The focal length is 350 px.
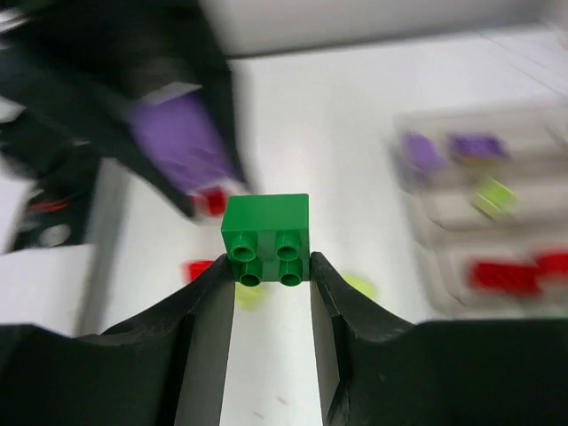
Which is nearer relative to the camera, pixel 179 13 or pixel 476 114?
pixel 179 13

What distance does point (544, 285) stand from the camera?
36.1cm

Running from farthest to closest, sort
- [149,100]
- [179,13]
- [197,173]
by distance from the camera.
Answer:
1. [197,173]
2. [149,100]
3. [179,13]

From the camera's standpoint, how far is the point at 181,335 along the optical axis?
0.234 feet

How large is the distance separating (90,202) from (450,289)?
0.477m

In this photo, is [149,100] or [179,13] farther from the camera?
[149,100]

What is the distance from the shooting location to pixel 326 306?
90 millimetres

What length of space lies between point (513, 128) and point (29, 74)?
0.551 meters

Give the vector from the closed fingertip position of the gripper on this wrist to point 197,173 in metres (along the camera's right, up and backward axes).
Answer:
(-0.039, 0.040, -0.027)

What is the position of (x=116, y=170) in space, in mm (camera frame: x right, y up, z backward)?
(-250, 66, -516)

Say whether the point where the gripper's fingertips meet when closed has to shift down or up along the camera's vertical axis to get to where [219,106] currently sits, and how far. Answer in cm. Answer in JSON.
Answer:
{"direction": "up", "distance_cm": 6.7}

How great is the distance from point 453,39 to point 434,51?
0.046 metres

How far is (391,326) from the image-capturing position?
0.241 feet

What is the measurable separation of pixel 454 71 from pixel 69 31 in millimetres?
568

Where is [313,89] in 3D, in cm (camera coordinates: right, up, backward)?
(4.4, 20.1, -55.8)

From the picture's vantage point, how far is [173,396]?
6.3 cm

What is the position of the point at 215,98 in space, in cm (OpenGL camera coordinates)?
(-3.0, 5.0, -15.0)

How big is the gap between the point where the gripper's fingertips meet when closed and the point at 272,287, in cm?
26.7

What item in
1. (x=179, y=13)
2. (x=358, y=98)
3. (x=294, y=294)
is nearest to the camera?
(x=179, y=13)

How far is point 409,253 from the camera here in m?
0.413

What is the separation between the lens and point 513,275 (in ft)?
1.204

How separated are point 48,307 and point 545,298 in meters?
0.569

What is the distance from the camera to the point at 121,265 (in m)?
0.441

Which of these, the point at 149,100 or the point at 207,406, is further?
the point at 149,100

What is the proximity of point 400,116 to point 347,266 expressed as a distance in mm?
249

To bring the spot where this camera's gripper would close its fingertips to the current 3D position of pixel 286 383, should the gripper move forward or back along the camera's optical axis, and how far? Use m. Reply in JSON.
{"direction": "forward", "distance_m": 0.209}

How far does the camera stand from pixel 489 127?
1.606 ft
